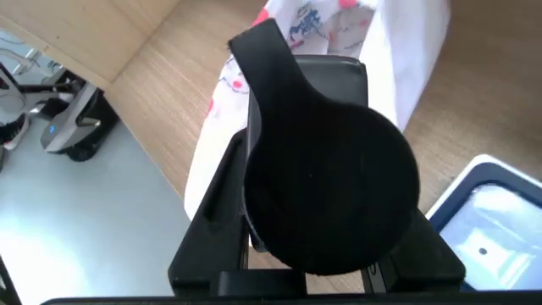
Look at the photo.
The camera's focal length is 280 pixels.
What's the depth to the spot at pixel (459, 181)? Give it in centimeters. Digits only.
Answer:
19.5
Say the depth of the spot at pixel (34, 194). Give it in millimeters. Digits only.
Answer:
1701
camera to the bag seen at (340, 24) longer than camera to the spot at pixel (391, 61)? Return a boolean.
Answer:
True
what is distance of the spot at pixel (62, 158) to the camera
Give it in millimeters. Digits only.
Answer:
1737
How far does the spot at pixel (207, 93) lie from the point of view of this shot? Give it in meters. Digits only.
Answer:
0.420
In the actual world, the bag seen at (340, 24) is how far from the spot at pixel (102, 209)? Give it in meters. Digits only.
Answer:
1.512
